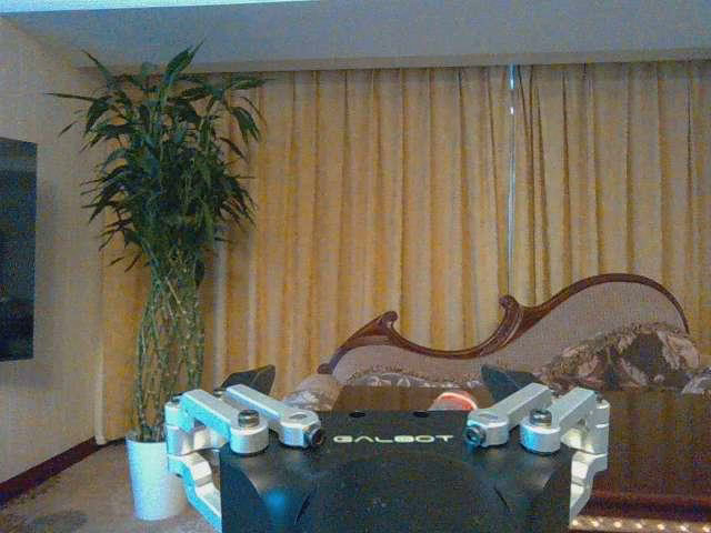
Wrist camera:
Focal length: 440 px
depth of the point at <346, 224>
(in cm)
The point at <346, 224> lies at roughly 264 cm from the camera.

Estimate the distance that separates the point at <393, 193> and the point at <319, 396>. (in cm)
The point at <393, 193> and the point at <319, 396> sit about 141 cm from each other.

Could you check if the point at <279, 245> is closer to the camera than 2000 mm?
no

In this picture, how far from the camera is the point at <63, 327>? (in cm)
The point at <63, 327> is at a depth of 242 cm.

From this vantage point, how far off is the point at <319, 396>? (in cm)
The point at <319, 396> is at a depth of 165 cm.

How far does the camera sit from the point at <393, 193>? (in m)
Seen from the camera, the point at <393, 193> lies at a depth of 2.63 m.

